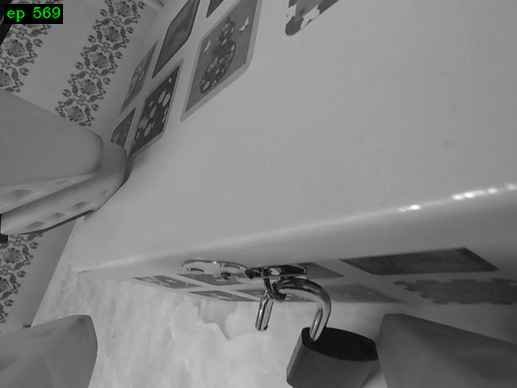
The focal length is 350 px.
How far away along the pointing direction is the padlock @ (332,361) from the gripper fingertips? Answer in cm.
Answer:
0.5
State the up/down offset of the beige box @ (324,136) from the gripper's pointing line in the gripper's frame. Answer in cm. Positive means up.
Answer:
5.7
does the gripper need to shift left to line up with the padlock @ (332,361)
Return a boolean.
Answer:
False
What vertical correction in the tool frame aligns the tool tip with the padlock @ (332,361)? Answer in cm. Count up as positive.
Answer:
-1.8
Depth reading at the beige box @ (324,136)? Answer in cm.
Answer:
5.8
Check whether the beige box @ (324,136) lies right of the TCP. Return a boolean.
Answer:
True
